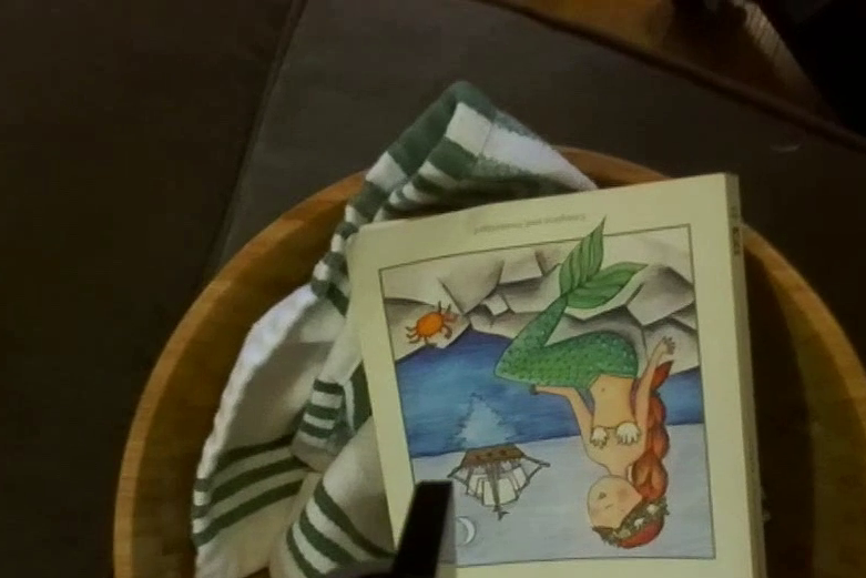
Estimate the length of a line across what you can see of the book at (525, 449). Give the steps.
Actual size: about 12.9 cm
Endpoints: (382, 463), (754, 428)
Apparent size = sqrt((754 - 382)^2 + (463 - 428)^2) = 374 px
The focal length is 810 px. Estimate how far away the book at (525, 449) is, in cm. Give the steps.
Depth = focal length * actual size / apparent size = 810 * 12.9 / 374 = 27.9 cm
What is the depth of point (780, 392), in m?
0.318
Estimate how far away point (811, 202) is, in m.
0.401
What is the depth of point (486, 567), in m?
0.295
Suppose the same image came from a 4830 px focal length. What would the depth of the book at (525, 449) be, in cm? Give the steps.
Depth = focal length * actual size / apparent size = 4830 * 12.9 / 374 = 166.6 cm
